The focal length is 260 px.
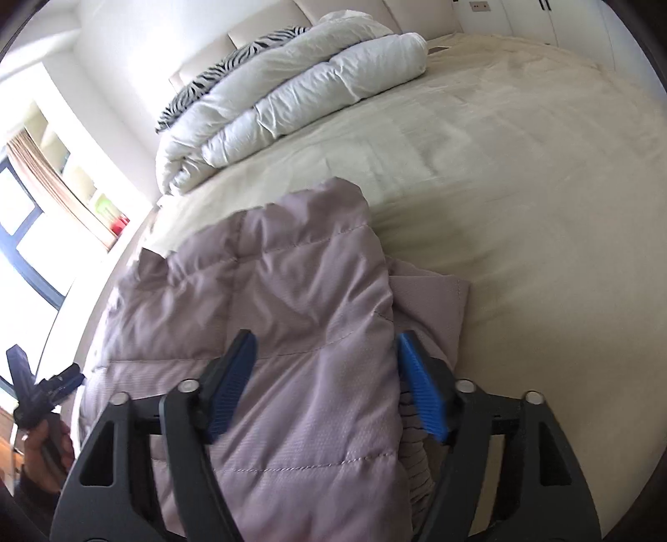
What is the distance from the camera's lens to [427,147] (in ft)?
0.908

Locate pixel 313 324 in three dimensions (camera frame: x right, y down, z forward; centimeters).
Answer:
(-0.7, 3.4, 14.8)

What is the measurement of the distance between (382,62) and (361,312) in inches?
24.57

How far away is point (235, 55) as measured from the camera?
53.7 cm

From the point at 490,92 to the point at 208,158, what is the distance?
77.8 centimetres

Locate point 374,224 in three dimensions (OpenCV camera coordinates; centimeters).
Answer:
(4.6, -4.0, 23.7)

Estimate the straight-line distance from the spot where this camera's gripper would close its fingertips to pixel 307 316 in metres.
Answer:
0.027

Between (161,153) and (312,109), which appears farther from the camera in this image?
(161,153)

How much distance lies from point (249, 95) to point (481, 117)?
0.589 meters

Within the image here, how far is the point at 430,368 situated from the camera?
0.264ft

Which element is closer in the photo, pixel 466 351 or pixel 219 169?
pixel 466 351

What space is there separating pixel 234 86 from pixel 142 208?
4.926 feet

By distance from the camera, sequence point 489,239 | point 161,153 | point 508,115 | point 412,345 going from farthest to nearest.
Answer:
point 161,153, point 508,115, point 489,239, point 412,345

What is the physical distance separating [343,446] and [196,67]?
1.805m

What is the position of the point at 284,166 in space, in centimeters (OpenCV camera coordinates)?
(-7.8, -19.1, 45.9)

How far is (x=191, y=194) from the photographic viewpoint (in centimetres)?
73.2

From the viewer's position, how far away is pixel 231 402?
78 mm

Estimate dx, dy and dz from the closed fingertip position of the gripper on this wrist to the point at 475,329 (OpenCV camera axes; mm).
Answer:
(89, 2, 4)

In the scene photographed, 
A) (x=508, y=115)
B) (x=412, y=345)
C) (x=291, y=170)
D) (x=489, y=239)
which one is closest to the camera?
(x=412, y=345)

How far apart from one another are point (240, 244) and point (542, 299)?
232 mm

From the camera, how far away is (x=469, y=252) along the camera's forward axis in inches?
6.61

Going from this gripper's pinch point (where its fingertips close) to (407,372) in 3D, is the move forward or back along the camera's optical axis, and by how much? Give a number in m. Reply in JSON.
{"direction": "back", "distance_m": 0.034}

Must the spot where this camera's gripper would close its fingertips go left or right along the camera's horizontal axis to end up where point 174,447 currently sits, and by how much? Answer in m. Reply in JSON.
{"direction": "left", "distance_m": 0.039}

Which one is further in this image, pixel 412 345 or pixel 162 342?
pixel 162 342

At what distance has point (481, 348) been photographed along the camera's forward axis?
0.125 metres

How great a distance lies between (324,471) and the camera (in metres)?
0.084

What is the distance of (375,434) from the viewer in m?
0.086
